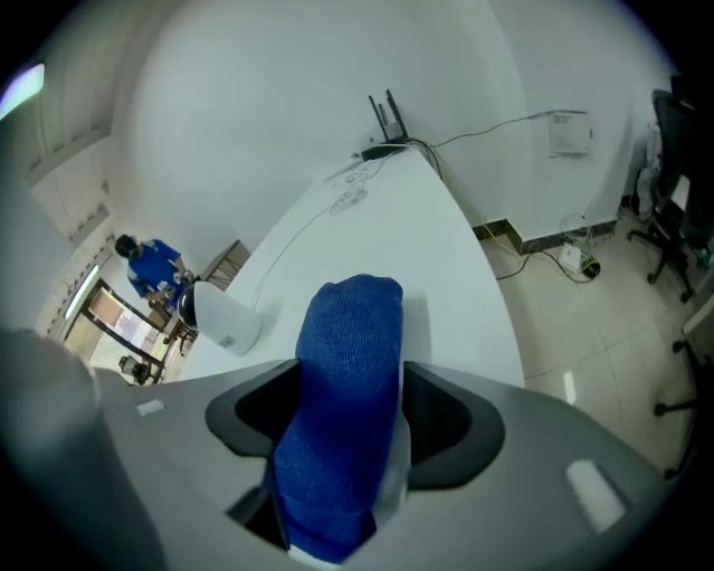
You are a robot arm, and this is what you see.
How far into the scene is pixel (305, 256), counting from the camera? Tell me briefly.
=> About 29.5 cm from the camera.
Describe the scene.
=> A gripper with dark fingertips holds a blue fabric item over a white table in a white-walled room. A black device with antennas and some cables sit at the far end of the table, and a white object stands near its left edge. A person in a blue top is in the background on the left, and black office chairs are on the right.
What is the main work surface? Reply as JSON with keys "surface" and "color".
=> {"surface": "table", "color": "white"}
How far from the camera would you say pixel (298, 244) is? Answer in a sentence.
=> It's 35.5 cm away.
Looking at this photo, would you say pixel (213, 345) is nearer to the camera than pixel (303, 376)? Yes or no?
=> No.
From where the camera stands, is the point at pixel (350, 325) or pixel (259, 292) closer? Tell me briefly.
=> The point at pixel (350, 325).
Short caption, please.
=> Gripper holding a blue fabric item
